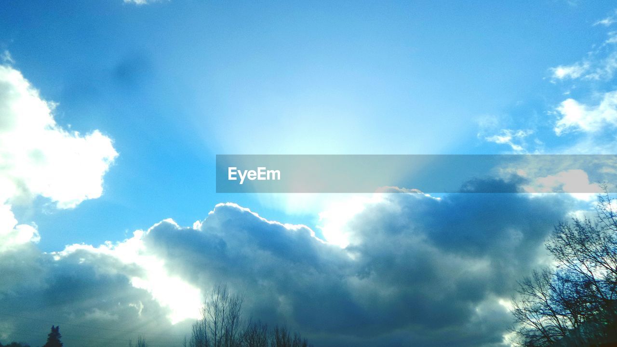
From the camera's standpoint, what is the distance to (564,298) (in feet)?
102

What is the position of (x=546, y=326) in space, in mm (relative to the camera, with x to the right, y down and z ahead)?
(30447, 19650, 39719)

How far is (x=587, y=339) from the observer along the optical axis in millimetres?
31797

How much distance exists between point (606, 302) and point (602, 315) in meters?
2.15

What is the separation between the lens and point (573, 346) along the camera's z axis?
35.1 metres

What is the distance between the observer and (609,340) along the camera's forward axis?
2858 centimetres

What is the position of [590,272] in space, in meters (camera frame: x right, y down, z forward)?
(26.63, 9.32, 29.33)

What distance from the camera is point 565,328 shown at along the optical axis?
37.4m

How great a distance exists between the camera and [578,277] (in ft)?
96.1

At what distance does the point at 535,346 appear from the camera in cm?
3800

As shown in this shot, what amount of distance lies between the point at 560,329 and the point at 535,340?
10.7 feet

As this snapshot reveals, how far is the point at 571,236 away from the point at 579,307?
21.4 feet

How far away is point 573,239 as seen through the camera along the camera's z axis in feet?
97.5

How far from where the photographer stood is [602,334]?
29.5 m

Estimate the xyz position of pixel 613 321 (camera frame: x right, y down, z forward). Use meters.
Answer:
(27.20, 13.22, 27.69)
